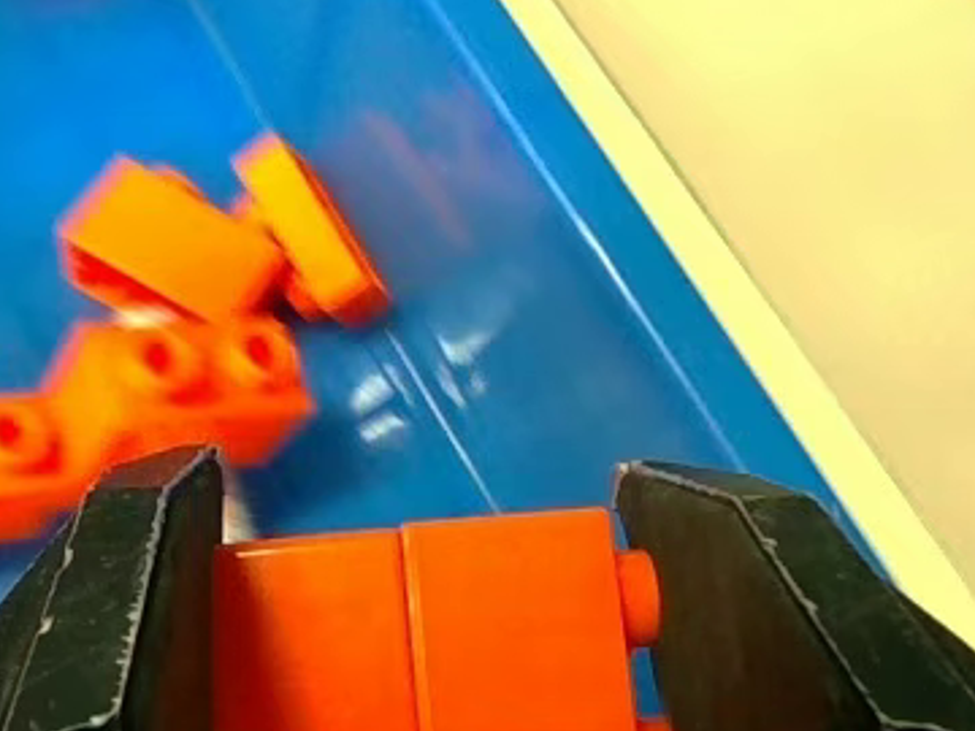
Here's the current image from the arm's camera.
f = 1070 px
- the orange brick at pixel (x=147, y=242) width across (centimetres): 2.0
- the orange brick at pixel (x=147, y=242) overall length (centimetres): 3.3
